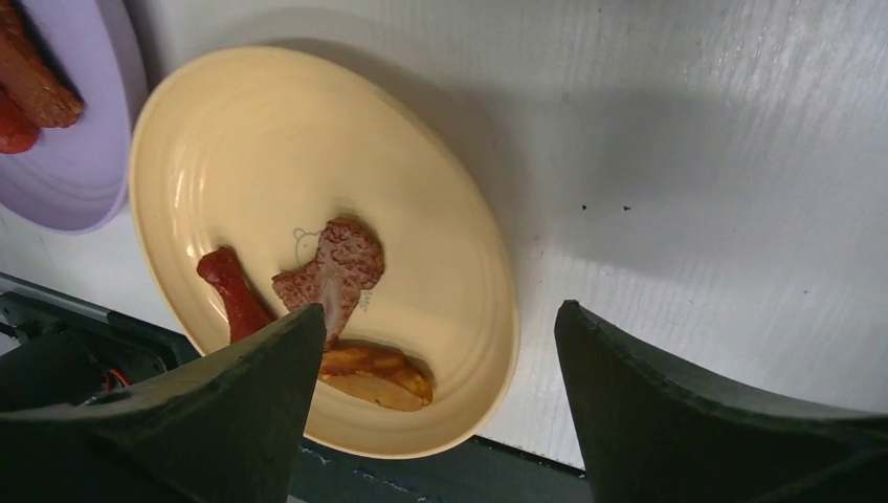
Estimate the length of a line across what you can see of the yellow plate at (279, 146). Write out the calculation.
True size ≈ 18.8 cm
Opposite edges: (147, 106), (505, 390)
Size in pixels = sqrt((505 - 147)^2 + (390 - 106)^2) = 457 px
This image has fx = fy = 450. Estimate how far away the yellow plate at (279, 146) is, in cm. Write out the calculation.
Depth = focal length * true size / size in pixels = 450 * 18.8 / 457 = 18.5 cm
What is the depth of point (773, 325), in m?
0.157
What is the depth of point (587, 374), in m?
0.116
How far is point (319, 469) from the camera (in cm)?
31.9
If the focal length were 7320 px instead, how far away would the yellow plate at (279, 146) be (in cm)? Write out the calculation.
Depth = focal length * true size / size in pixels = 7320 * 18.8 / 457 = 301.1 cm
